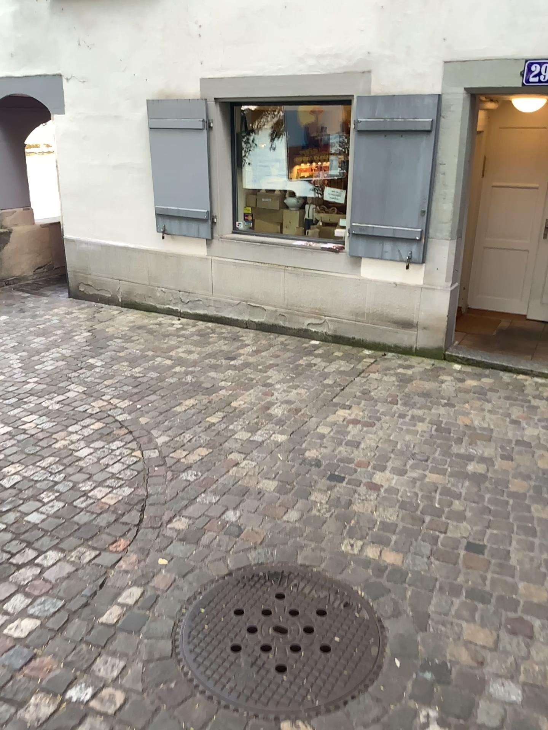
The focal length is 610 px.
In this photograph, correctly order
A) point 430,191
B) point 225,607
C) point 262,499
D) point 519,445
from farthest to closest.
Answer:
point 430,191
point 519,445
point 262,499
point 225,607

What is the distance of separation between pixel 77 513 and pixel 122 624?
2.77 ft

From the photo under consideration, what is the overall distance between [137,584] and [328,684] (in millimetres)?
847

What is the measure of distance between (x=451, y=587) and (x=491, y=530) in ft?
1.48

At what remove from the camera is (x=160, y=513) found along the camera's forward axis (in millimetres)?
2855

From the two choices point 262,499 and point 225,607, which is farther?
point 262,499

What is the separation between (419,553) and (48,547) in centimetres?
157

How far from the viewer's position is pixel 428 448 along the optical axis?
344 cm

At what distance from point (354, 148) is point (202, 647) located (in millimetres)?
3870

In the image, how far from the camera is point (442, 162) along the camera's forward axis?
4.51m

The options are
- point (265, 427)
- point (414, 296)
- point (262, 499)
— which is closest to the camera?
point (262, 499)

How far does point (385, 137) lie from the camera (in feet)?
15.1

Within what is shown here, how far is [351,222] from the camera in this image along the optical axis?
4.98 metres

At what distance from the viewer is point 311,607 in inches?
88.5

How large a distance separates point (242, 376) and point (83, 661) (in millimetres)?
2748

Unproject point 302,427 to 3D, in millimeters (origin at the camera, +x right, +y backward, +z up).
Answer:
(181, -3719, -432)

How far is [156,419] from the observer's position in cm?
392

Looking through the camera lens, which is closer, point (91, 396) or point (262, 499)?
point (262, 499)

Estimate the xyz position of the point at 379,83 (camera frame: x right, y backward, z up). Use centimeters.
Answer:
(79, -453, 204)

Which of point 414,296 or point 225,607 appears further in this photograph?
point 414,296

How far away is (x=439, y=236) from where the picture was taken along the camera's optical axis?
4688 millimetres

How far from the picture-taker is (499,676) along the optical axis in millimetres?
1934

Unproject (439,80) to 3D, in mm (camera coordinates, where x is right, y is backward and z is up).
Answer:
(1180, -4316, 1963)
